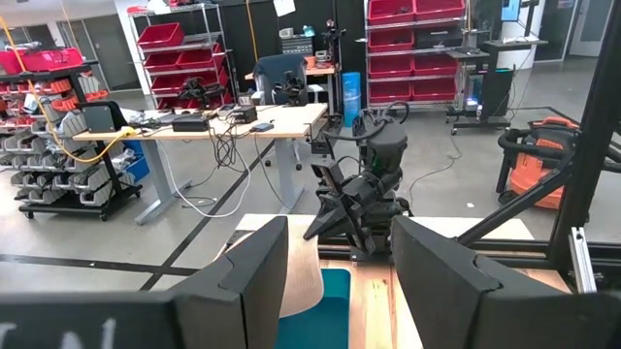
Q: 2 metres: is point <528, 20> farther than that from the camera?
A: yes
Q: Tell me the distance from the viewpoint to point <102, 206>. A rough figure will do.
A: 2.8 metres
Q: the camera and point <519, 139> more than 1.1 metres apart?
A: yes
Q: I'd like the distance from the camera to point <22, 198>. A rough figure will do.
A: 2.9 metres
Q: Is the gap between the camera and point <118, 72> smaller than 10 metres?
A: yes
